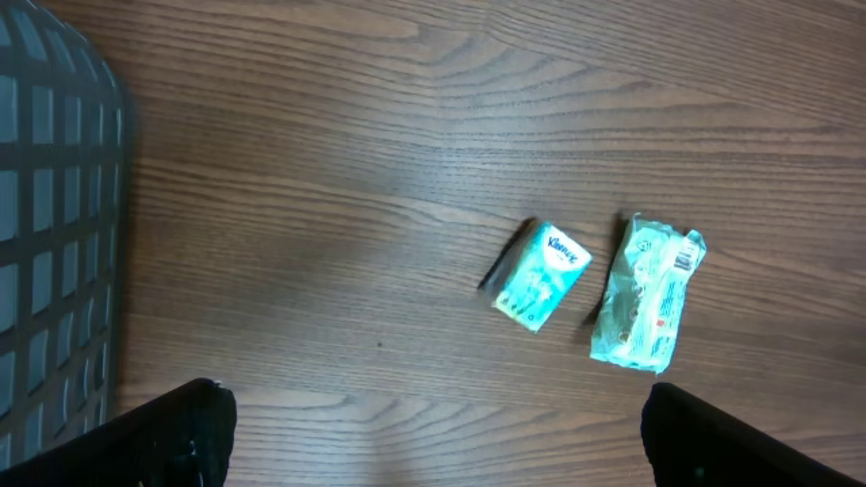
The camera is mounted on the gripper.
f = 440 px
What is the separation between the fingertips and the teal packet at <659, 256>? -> 12 in
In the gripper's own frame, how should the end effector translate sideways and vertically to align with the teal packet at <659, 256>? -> 7 in right, then 3 in down
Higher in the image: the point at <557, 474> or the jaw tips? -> the jaw tips
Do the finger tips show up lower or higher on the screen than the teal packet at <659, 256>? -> lower
